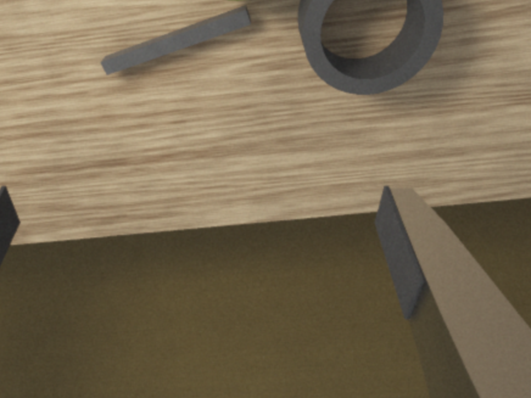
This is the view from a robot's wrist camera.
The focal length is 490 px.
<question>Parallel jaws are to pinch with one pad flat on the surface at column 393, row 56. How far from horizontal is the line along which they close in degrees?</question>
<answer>about 0°</answer>
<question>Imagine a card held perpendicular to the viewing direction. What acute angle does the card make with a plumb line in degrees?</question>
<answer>about 54°</answer>
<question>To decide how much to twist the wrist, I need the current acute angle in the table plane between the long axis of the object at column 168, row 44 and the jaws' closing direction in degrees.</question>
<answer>about 20°</answer>
